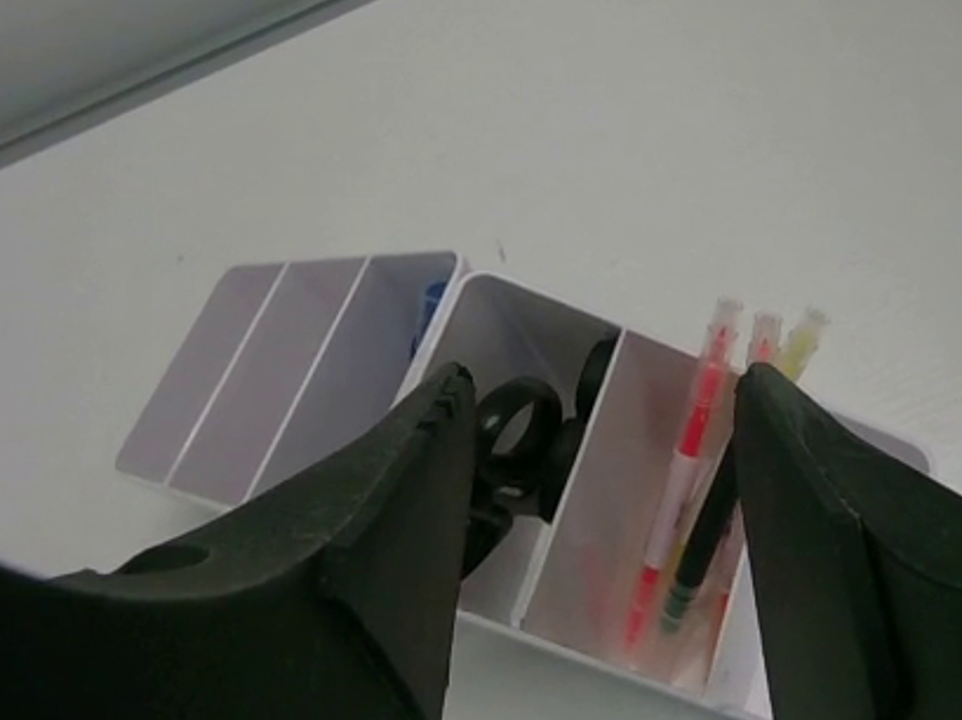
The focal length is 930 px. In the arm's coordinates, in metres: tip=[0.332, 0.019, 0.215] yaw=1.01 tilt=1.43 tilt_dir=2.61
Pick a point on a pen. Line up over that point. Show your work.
Pen: at (711, 370)
Spot straight below the gripper: (732, 607)
Offset right in the picture: about 0.003 m
Offset up in the picture: about 0.059 m
Picture right, in the arm's axes = (cos(yaw), sin(yaw)) = (cos(1.01), sin(1.01)) = (0.532, 0.847)
Picture up, in the arm's axes = (-sin(yaw), cos(yaw)) = (-0.847, 0.532)
Move = offset right * picture right + offset up * picture up = 0.003 * (0.532, 0.847) + 0.059 * (-0.847, 0.532) = (-0.048, 0.034) m
New position = tip + move = (0.332, 0.019) + (-0.048, 0.034) = (0.284, 0.053) m
Distance to move = sqrt((-0.048)^2 + 0.034^2) = 0.059 m
Lined up before moving (within 0.02 m)? 0.059 >= 0.02, so no
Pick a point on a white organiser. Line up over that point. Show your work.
White organiser: at (252, 363)
Spot straight below the gripper: (732, 607)
Offset right in the picture: about -0.168 m
Offset up in the picture: about 0.089 m
Picture right, in the arm's axes = (cos(yaw), sin(yaw)) = (cos(1.01), sin(1.01)) = (0.532, 0.847)
Picture up, in the arm's axes = (-sin(yaw), cos(yaw)) = (-0.847, 0.532)
Move = offset right * picture right + offset up * picture up = -0.168 * (0.532, 0.847) + 0.089 * (-0.847, 0.532) = (-0.165, -0.095) m
New position = tip + move = (0.332, 0.019) + (-0.165, -0.095) = (0.167, -0.076) m
Distance to move = sqrt((-0.165)^2 + (-0.095)^2) = 0.190 m
Lined up before moving (within 0.02 m)? 0.190 >= 0.02, so no
